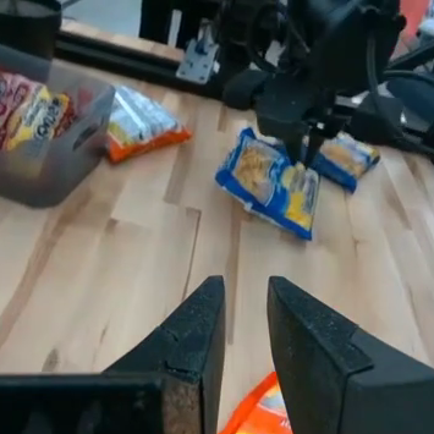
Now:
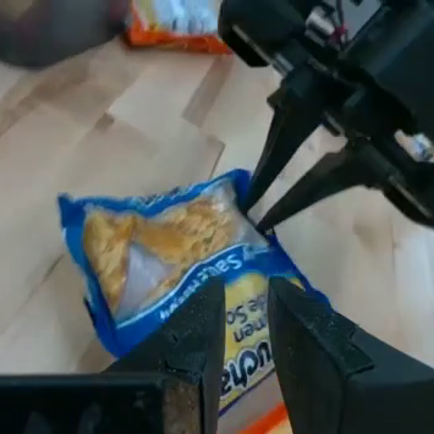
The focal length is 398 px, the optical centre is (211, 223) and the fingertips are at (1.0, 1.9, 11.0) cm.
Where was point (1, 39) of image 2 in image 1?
[30, 194]
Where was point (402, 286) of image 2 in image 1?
[368, 276]
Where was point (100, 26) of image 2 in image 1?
[90, 157]
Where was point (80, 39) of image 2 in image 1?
[79, 172]
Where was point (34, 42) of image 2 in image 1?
[52, 187]
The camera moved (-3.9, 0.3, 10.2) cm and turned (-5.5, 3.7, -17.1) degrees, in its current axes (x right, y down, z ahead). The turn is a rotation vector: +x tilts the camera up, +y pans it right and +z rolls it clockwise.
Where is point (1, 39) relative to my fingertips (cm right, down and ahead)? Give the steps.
Same point in image 1: (30, 194)
Lens distortion: small
Corrected for the turn = (30, 194) rotated by (5.5, -3.7, 17.1) degrees = (18, 95)
Parallax in y = 95 - 39 = 56 px
Pixels from centre = 95 - 223 = -128 px
Depth = (focal length * move down - pixels from centre * move ahead) / parallax = (398 * 0.3 - (-128) * 10.2) / 56 = (119.4 - (-1305.6)) / 56 = 1425 / 56 = 25.4 cm
Right of the camera ~ -13.5 cm
Down from the camera ~ -12.0 cm
Offset = (right, down, depth) - fingertips = (-13.5, -12.0, 25.4) - (1.0, 1.9, 11.0) = (-14.5, -13.9, 14.4) cm
Is that point where the fingertips would close? no
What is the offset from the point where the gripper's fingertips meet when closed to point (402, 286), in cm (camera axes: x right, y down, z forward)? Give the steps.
Same point in image 1: (368, 276)
Lens distortion: small
Corrected for the turn = (368, 276) rotated by (5.5, -3.7, 17.1) degrees = (322, 276)
Parallax in x = 322 - 402 = -80 px
Pixels from centre = 322 - 211 = 111 px
Depth = (focal length * move right - pixels from centre * move ahead) / parallax = (398 * (-3.9) - 111 * 10.2) / (-80) = (-1552.2 - 1132.2) / (-80) = -2684.4 / (-80) = 33.6 cm
Right of the camera ~ 16.3 cm
Down from the camera ~ 5.3 cm
Offset = (right, down, depth) - fingertips = (16.3, 5.3, 33.6) - (1.0, 1.9, 11.0) = (15.3, 3.4, 22.6) cm
Is that point where the fingertips would close? no
